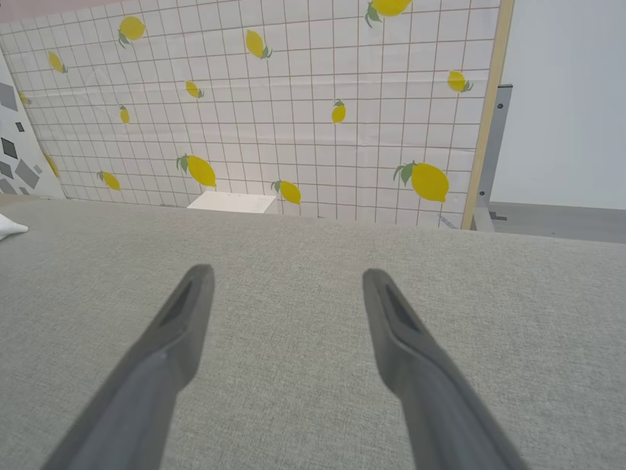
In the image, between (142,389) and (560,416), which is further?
(560,416)

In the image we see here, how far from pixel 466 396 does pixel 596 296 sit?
0.30 meters

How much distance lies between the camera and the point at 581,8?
0.79 meters

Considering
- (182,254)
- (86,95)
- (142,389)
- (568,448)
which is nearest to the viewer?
(142,389)

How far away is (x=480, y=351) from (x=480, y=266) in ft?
0.34

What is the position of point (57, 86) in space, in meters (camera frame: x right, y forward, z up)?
(-0.715, 0.991, 0.421)

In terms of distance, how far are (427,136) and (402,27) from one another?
21.8 cm

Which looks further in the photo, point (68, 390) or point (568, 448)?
point (68, 390)

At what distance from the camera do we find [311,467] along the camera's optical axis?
19.1 centimetres

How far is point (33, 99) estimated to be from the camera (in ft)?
3.40

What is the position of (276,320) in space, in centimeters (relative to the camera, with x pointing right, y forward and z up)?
(-2.7, 28.1, -6.4)

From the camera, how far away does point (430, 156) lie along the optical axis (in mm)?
844

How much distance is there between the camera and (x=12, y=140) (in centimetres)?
114.5

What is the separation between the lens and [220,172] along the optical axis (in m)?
1.00

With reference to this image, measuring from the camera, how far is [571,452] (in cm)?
19.6

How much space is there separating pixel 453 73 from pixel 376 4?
195mm

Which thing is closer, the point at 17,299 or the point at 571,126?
the point at 17,299

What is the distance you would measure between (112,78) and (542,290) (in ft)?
3.43

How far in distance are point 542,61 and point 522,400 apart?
0.87m

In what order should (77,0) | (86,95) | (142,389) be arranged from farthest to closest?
1. (86,95)
2. (77,0)
3. (142,389)

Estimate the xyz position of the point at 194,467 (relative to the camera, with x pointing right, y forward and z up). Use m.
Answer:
(-0.062, 0.191, -0.123)

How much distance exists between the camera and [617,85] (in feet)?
2.77

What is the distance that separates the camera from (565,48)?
833 millimetres
